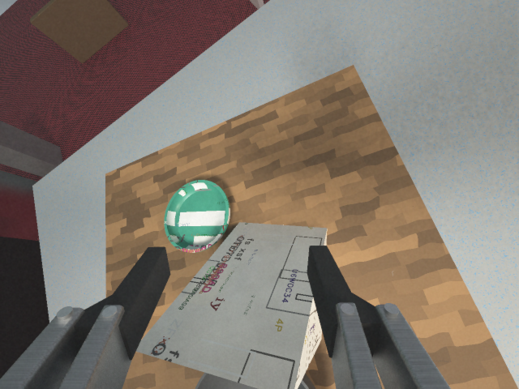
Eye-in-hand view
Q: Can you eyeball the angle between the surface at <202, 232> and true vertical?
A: 90°
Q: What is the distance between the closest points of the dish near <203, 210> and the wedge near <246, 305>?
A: 0.4 inches
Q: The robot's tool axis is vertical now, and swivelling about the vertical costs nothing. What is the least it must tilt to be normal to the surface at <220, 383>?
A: 56°
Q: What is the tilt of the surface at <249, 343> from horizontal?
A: 51°
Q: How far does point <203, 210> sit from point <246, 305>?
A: 6.6 inches
